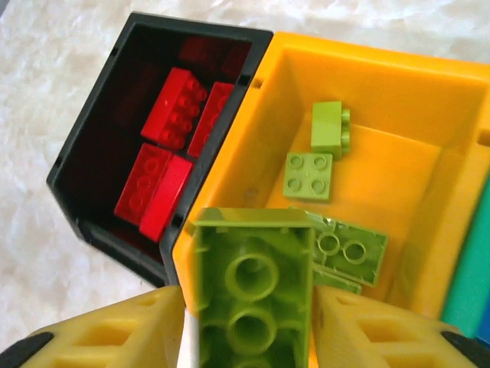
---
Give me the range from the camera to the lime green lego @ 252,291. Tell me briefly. About 8.1 centimeters from the camera.
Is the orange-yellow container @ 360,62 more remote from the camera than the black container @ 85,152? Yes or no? no
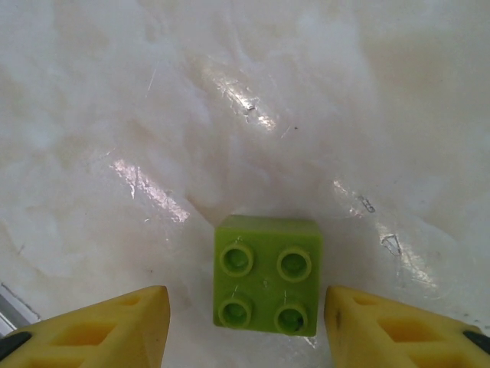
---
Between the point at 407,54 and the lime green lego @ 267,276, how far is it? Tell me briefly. approx 8.1 centimeters
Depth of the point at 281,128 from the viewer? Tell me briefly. Maybe 10.1 centimeters.
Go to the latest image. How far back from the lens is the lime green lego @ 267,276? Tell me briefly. The camera is 8.7 centimeters from the lime green lego @ 267,276.
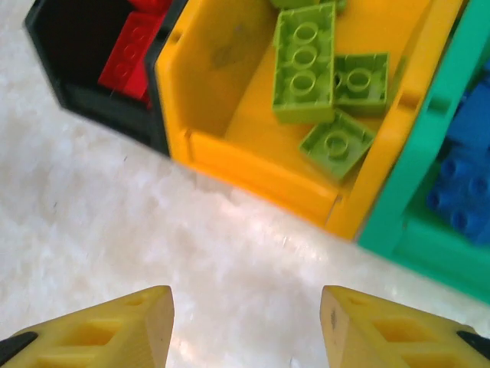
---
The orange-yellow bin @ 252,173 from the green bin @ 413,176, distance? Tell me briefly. That's roughly 8.0 centimeters.
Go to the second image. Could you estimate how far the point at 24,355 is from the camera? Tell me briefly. The camera is 5.7 centimeters from the point at 24,355.
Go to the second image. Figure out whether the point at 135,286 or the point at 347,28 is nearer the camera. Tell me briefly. Pretty sure it's the point at 347,28.
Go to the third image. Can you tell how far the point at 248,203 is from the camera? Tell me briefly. Roughly 20.7 centimeters.
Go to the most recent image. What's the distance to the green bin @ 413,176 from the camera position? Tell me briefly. Its depth is about 11.3 centimeters.
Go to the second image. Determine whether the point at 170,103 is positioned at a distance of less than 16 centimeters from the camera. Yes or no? yes
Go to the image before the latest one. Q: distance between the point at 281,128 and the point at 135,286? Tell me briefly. Looks like 8.0 centimeters.
